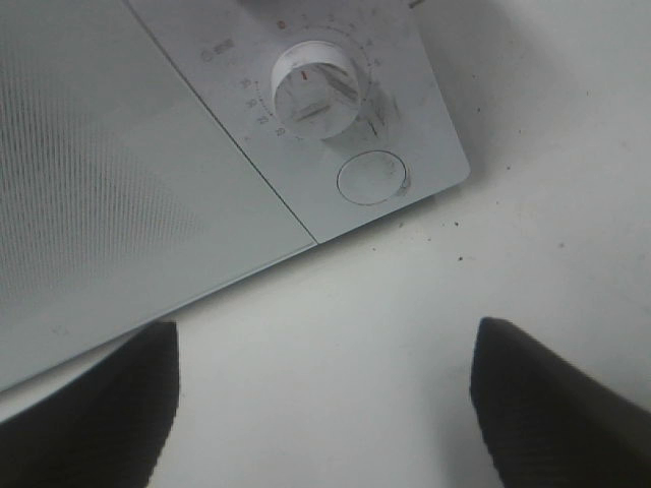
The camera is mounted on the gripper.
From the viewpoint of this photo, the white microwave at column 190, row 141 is 23.3cm away.
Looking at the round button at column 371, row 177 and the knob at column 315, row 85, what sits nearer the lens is the knob.
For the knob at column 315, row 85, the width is 3.5cm.
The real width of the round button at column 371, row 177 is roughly 3.5cm.
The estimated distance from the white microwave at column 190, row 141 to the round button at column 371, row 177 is 9.0cm.
